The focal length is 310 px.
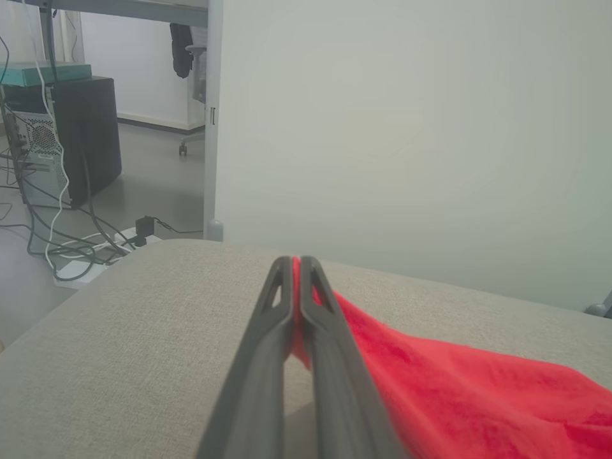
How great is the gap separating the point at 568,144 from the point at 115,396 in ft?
2.577

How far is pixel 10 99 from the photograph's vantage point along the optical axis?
940mm

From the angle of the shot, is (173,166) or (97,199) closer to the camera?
(97,199)

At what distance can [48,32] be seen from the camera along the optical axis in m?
1.031

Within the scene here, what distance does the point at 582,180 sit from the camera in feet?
1.995

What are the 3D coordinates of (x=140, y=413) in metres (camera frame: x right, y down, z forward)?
(-0.118, 0.132, 0.222)

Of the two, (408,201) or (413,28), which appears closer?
(413,28)

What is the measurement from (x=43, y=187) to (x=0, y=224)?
0.204 m

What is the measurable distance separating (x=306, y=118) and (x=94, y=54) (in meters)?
2.451

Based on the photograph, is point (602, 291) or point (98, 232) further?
point (98, 232)

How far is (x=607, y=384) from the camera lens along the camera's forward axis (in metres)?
0.303

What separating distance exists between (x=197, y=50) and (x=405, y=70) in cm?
164.7

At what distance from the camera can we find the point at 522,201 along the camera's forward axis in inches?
25.35

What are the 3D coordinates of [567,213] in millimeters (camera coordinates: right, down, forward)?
(536, -33, 640)

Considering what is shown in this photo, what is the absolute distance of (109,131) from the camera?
1367 mm

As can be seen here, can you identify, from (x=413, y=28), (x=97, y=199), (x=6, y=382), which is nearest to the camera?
(x=6, y=382)

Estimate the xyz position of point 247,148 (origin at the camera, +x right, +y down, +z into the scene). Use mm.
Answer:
(-127, -175, 684)

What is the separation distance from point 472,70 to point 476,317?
43.9cm

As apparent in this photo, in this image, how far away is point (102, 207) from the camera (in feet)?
4.121

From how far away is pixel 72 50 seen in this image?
7.130 ft

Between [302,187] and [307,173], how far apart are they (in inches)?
1.32

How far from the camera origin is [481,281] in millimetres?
733

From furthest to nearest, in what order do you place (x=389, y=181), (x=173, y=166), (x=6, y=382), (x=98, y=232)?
(x=173, y=166) > (x=98, y=232) > (x=389, y=181) > (x=6, y=382)
